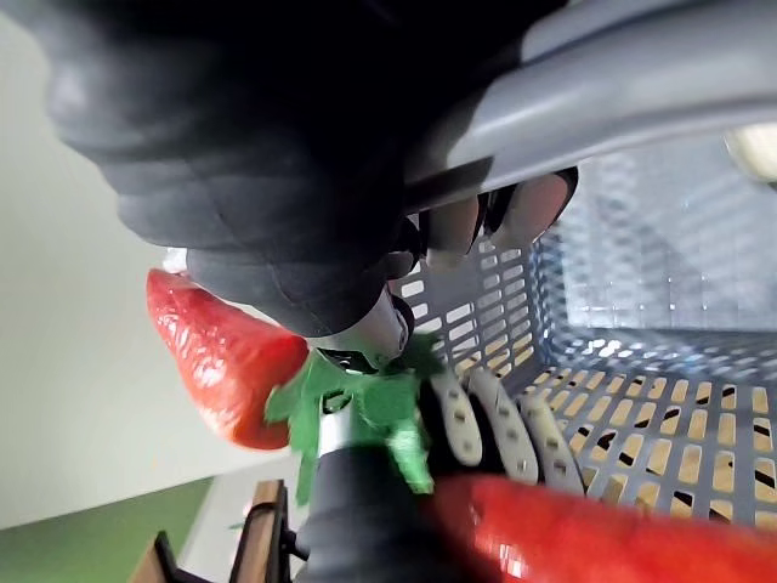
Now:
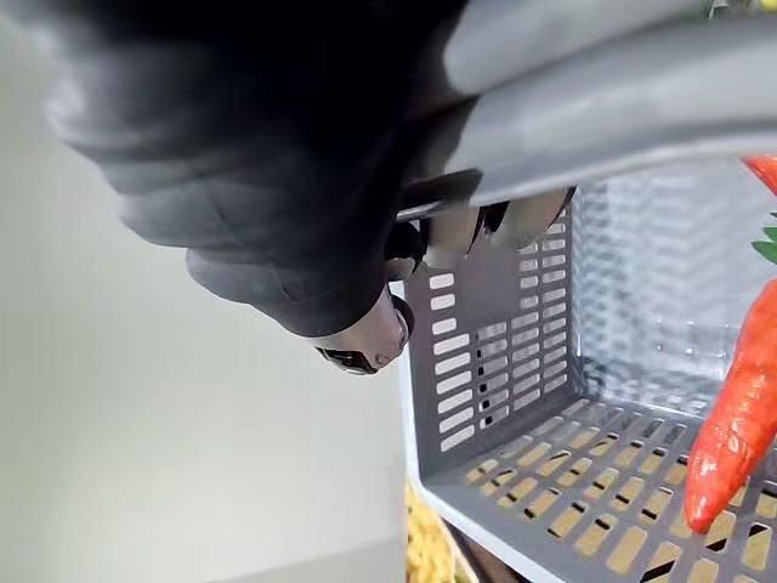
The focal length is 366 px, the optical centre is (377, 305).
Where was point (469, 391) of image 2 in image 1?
hidden
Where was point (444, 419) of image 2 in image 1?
hidden
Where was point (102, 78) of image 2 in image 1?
on the gripper
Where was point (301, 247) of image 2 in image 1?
on the gripper
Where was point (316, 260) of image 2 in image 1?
on the gripper
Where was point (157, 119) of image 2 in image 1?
on the gripper
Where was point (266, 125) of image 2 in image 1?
on the gripper
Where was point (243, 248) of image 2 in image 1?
on the gripper
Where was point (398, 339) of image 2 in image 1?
on the gripper
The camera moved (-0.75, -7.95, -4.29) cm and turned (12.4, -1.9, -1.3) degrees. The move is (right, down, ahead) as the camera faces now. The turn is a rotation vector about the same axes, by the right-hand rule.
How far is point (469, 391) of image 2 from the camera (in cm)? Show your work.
In image 1: hidden, so can't triangulate
Depth by eye: about 29.2 cm
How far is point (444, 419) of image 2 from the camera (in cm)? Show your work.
In image 1: hidden, so can't triangulate
Depth by eye: about 28.3 cm
